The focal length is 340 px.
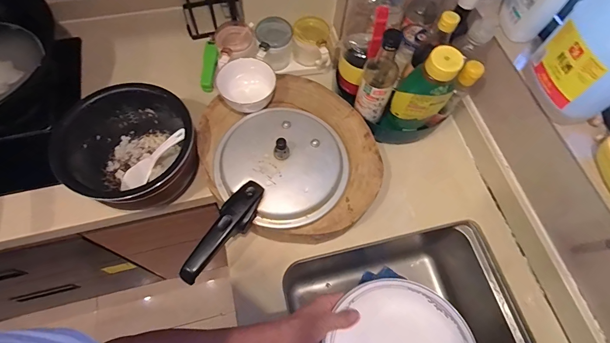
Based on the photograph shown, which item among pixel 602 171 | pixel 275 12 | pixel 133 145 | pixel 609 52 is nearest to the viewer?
pixel 609 52

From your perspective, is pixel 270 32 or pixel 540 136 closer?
pixel 540 136

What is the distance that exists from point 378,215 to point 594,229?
34.9 centimetres

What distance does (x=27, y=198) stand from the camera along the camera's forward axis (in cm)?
65.7

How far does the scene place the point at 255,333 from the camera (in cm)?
48.3

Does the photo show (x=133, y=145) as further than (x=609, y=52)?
Yes

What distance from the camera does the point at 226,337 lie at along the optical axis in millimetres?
475

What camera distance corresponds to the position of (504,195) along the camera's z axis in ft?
2.386

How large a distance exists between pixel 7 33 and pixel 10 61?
0.244 feet

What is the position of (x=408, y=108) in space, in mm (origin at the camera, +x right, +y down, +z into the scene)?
(196, -118, 643)

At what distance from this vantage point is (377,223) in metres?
0.696

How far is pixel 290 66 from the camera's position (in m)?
0.841

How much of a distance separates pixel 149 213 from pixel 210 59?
37.2 centimetres

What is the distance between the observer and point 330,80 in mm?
864

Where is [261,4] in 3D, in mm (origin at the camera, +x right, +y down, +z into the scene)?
(-96, -372, 759)

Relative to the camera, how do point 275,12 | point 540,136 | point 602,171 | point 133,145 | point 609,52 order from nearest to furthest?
point 609,52 < point 602,171 < point 540,136 < point 133,145 < point 275,12

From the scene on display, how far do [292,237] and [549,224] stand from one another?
0.474 meters

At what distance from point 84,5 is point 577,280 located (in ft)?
3.866

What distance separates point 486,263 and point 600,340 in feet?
0.652

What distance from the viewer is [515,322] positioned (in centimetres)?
64.3

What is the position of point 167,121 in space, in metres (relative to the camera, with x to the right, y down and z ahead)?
(-0.277, -0.101, 0.686)

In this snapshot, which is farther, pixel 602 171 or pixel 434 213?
pixel 434 213

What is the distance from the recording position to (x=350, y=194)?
0.625 metres
